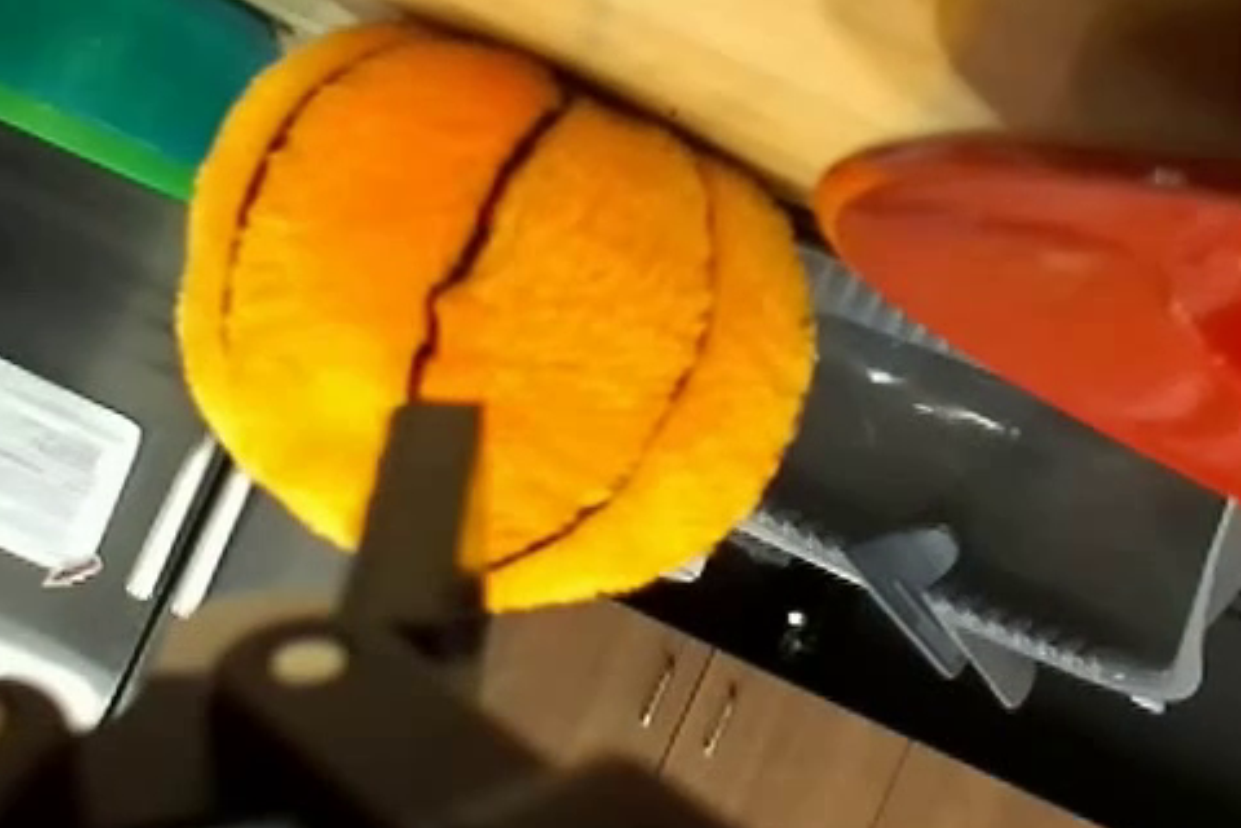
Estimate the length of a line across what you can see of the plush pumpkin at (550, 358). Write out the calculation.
Actual size ≈ 12.8 cm
Endpoints: (198, 182), (771, 469)
Size in pixels = √((771 − 198)² + (469 − 182)²) = 641 px
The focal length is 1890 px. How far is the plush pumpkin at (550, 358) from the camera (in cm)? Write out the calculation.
Depth = focal length × actual size ÷ size in pixels = 1890 × 12.8 ÷ 641 = 37.7 cm
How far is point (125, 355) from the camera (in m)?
3.07
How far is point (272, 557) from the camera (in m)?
2.60
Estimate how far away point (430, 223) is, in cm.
35.4
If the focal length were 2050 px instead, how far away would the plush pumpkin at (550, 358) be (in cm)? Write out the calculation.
Depth = focal length × actual size ÷ size in pixels = 2050 × 12.8 ÷ 641 = 40.9 cm
